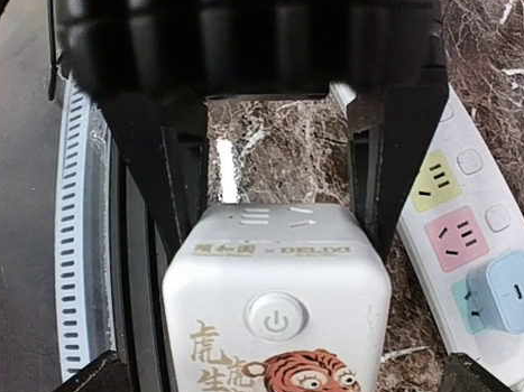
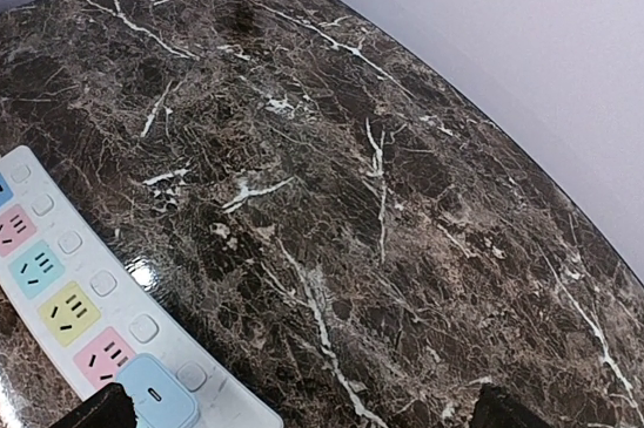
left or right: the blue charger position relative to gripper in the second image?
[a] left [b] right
[a] left
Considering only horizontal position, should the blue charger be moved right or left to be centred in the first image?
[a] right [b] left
[b] left
